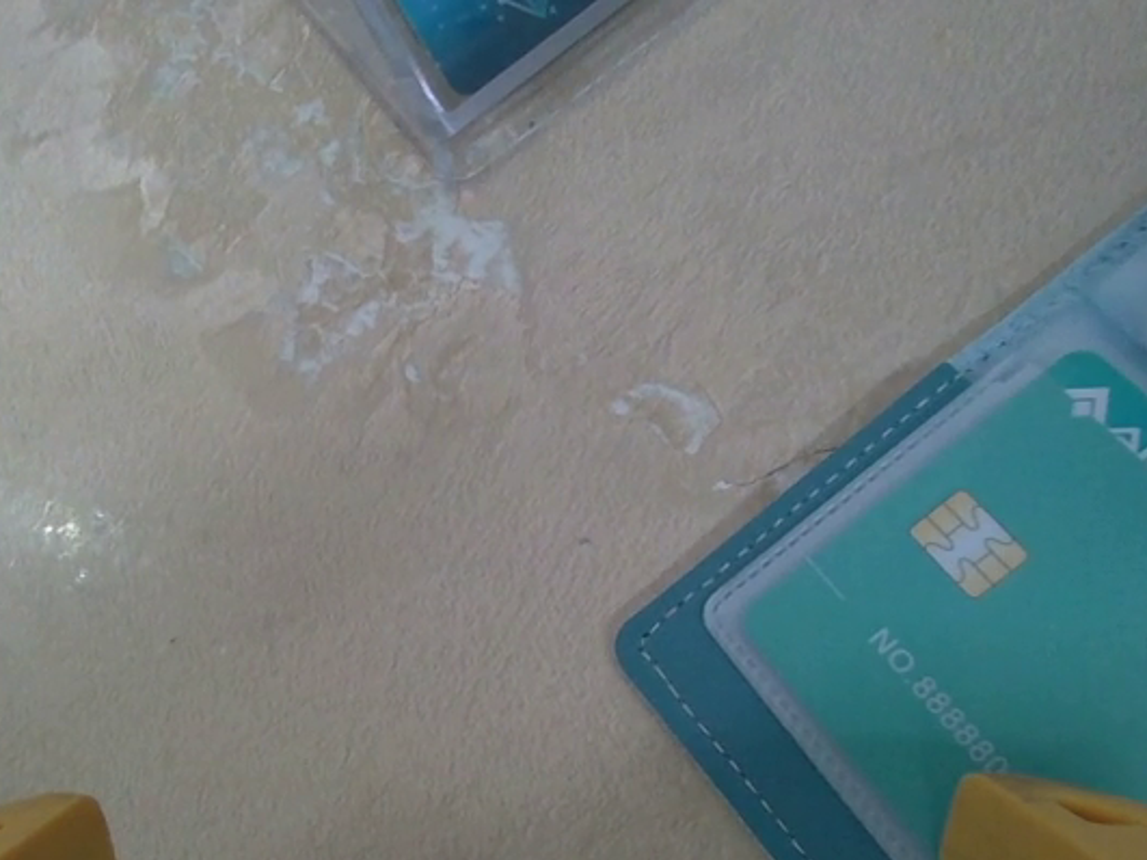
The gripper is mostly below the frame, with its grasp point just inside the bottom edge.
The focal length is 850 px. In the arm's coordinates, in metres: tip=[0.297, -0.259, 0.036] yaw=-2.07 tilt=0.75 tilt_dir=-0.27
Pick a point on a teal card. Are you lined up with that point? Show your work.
Teal card: at (999, 610)
Spot straight below the gripper: (549, 809)
Offset right in the image ≈ 0.056 m
Offset up in the image ≈ 0.023 m
Image right, in the arm's axes = (cos(yaw), sin(yaw)) = (cos(-2.07), sin(-2.07)) = (-0.479, -0.878)
Image up, in the arm's axes = (-sin(yaw), cos(yaw)) = (0.878, -0.479)
Move = offset right · image right + offset up · image up = 0.056 · (-0.479, -0.878) + 0.023 · (0.878, -0.479) = (-0.007, -0.060) m
Goal = tip + move = (0.297, -0.259) + (-0.007, -0.060) = (0.290, -0.319) m
Distance to move = √((-0.007)² + (-0.060)²) = 0.060 m
Lined up (within 0.02 m)? 0.060 ≥ 0.02, so no
